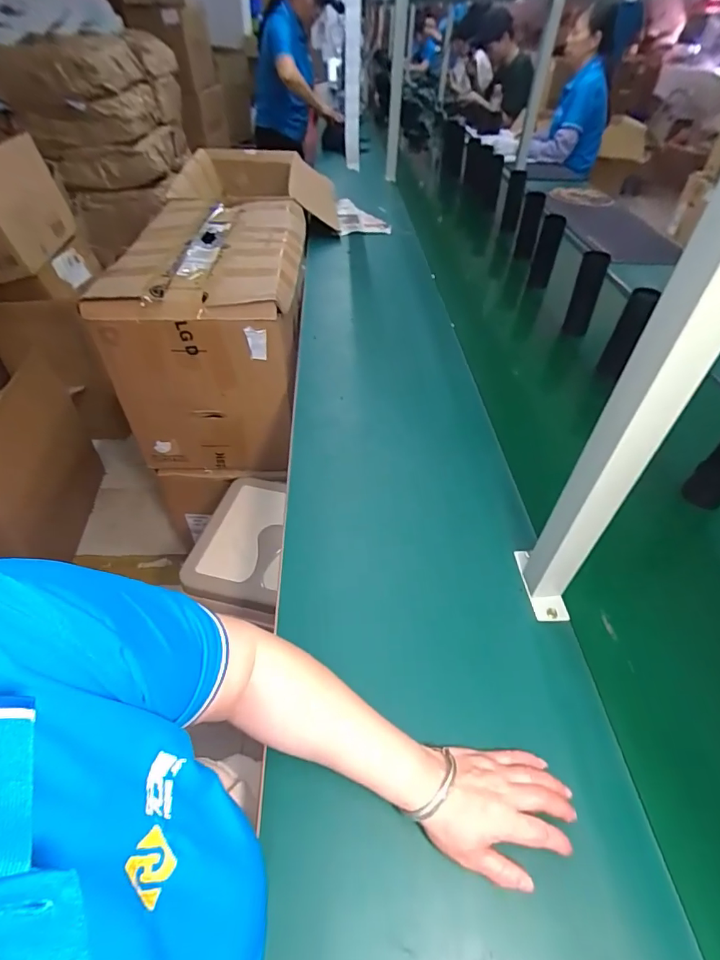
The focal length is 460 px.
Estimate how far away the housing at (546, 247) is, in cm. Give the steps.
Endpoints: (557, 214), (535, 289)
Real span ~ 20.8 cm
Span in pixels = sqrt((557 - 535)**2 + (289 - 214)**2) = 78 px
Depth = focal length * real span / span in pixels = 460 * 20.8 / 78 = 122.7 cm
